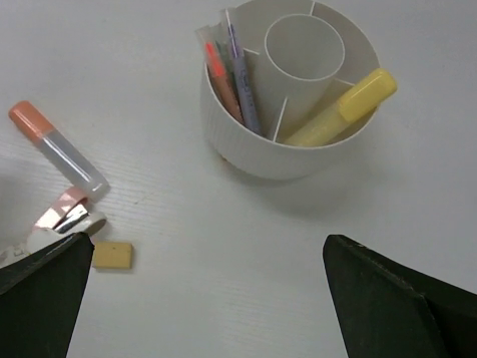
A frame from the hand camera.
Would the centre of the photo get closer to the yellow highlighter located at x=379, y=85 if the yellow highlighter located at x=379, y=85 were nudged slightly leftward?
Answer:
yes
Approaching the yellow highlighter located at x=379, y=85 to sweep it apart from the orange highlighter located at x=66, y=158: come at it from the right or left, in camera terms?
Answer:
left
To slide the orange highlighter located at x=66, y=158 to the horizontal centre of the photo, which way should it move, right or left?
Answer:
right
